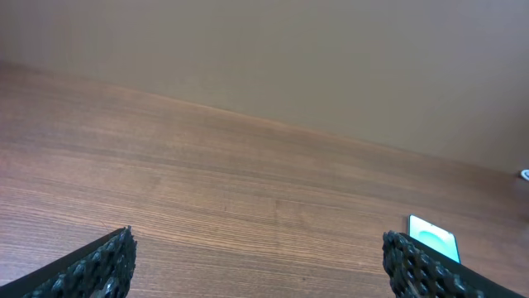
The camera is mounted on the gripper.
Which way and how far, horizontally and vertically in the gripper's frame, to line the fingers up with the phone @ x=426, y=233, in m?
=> 0.244 m to the right, 0.216 m down
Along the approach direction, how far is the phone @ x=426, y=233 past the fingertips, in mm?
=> 233 mm
